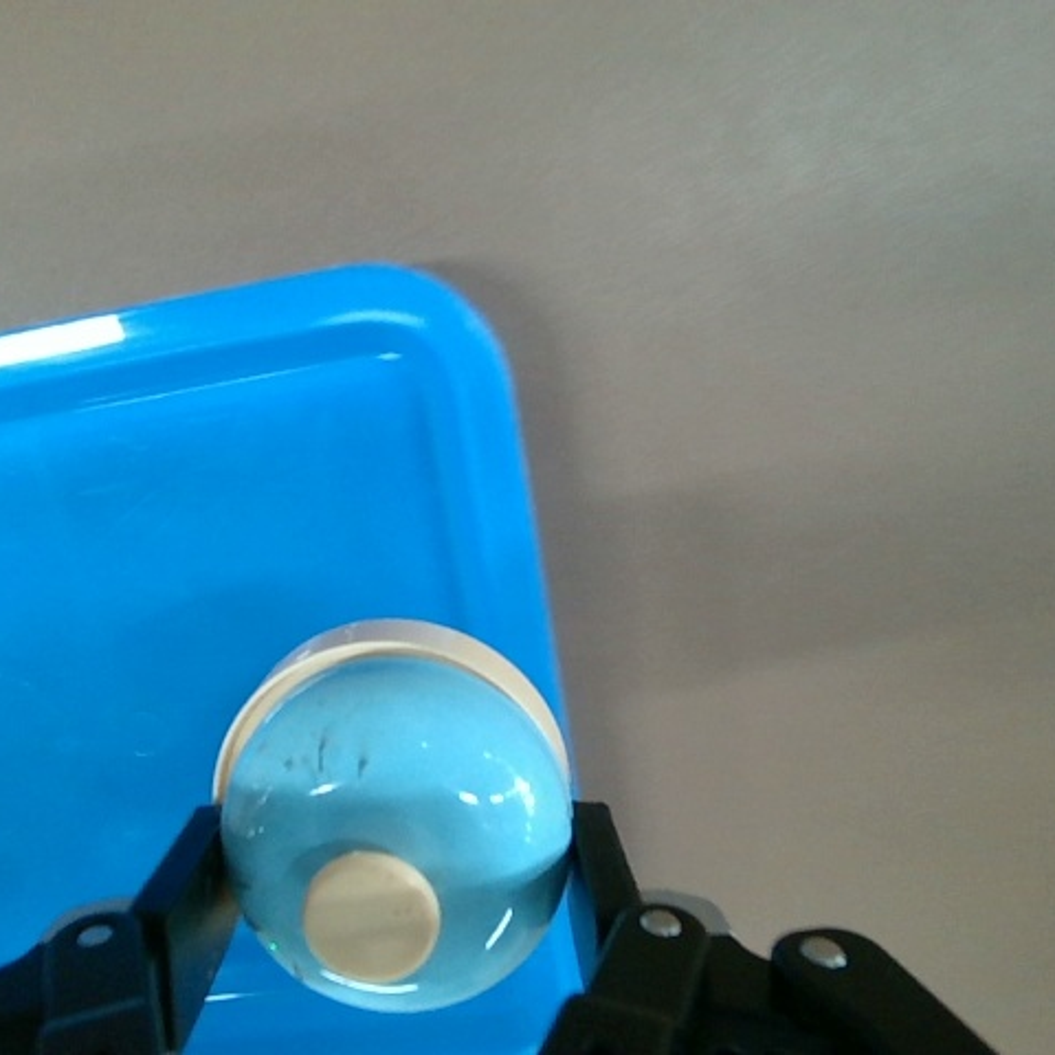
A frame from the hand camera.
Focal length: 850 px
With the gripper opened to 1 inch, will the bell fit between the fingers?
No
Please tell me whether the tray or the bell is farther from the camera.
Of the tray and the bell, the one with the larger depth is the tray.
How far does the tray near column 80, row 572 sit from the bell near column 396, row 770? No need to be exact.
The 3D distance between the bell and the tray comes to 7 inches.
